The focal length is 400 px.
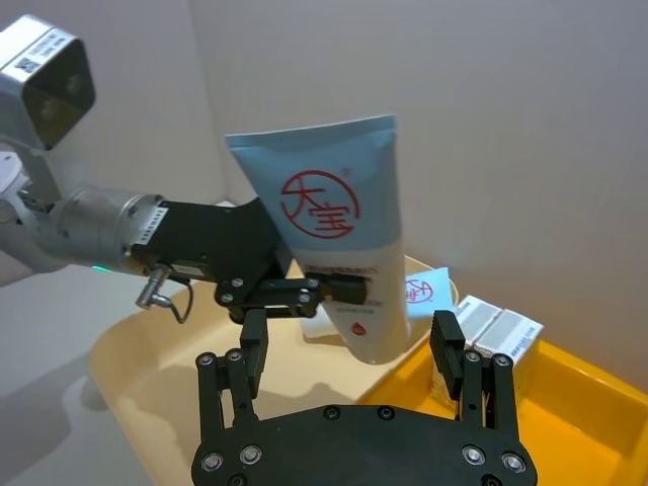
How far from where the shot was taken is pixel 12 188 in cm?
24.2

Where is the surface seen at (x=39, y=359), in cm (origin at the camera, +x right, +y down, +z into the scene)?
(-35.9, 14.7, 49.4)

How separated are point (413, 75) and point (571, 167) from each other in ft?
0.56

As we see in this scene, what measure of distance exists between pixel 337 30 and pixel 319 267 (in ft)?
1.11

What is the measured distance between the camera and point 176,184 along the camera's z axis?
2.518ft

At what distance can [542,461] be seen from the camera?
0.35 meters

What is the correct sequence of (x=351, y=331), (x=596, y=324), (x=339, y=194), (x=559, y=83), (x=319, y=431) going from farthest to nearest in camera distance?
(x=596, y=324) > (x=559, y=83) > (x=351, y=331) > (x=339, y=194) > (x=319, y=431)

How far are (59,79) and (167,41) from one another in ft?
1.84

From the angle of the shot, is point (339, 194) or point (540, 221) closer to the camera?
point (339, 194)

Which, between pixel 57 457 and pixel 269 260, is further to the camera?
pixel 57 457

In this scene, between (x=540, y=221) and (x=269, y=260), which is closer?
(x=269, y=260)

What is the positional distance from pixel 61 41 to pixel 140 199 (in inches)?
4.12

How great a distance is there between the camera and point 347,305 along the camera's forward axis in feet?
0.75

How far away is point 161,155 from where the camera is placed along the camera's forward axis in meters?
0.72

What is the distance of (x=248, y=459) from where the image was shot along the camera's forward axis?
10.9 cm

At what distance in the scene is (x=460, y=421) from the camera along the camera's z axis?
118 mm

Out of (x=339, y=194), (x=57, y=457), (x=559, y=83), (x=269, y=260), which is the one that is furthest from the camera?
(x=57, y=457)

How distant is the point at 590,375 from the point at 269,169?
33.9 centimetres

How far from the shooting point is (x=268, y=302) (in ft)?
0.70

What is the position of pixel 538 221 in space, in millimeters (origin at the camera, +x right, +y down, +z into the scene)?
(194, -20, 361)

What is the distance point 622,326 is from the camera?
0.34 meters

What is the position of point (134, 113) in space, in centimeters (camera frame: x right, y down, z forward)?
(-32.2, -21.7, 66.3)

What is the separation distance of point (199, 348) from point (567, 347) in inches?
16.02
